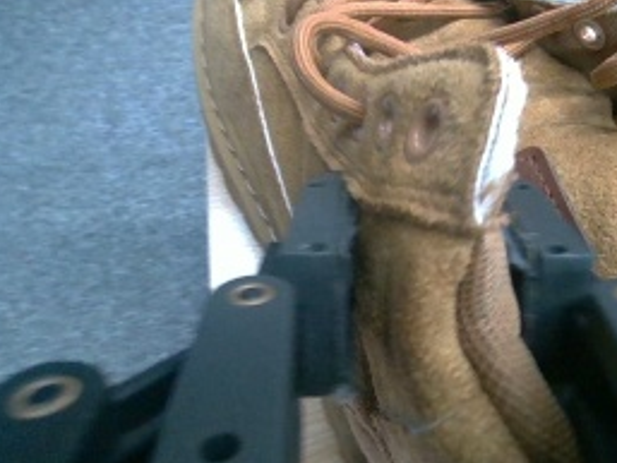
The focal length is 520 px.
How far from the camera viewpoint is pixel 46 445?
0.057 meters

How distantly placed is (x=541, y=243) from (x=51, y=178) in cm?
89.4

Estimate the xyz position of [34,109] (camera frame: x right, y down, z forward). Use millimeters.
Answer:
(-432, -197, 895)

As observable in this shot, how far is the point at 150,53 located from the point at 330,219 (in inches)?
36.62

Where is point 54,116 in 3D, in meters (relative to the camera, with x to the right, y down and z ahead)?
(-0.401, -0.185, 0.892)

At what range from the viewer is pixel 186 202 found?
845mm

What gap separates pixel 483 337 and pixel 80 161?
2.906ft

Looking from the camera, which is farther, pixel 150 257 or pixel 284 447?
pixel 150 257

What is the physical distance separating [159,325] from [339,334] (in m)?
0.746

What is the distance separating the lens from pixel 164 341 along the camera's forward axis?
2.574 ft

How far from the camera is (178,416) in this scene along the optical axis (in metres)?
0.058

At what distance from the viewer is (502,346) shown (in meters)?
0.075

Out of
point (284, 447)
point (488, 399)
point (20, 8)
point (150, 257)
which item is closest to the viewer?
point (284, 447)

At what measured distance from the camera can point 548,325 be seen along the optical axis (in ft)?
0.257

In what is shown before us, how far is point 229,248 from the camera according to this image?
0.685 ft

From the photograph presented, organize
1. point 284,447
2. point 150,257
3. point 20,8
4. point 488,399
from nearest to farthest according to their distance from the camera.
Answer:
point 284,447 → point 488,399 → point 150,257 → point 20,8

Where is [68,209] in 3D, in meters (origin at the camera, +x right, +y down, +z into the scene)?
(-0.358, -0.033, 0.845)

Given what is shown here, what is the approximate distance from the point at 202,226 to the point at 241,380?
786 mm

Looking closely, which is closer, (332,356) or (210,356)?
(210,356)

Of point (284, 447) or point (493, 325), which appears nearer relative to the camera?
point (284, 447)

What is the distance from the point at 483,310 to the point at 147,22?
1.001 m

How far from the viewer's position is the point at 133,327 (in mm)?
792

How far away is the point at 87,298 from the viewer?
2.643 ft
